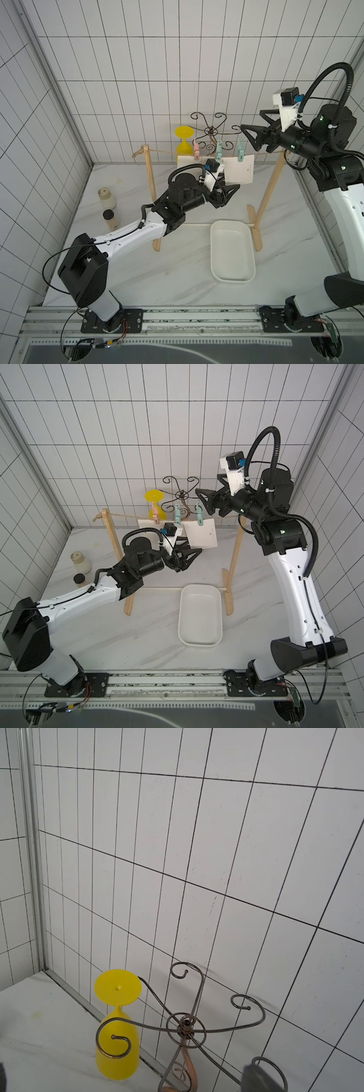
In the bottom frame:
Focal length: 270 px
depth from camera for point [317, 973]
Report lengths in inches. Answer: About 17.2 in.
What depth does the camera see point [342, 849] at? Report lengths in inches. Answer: About 15.1 in.
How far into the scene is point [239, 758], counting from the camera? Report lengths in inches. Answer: About 16.5 in.
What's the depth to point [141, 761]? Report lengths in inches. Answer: About 20.0 in.
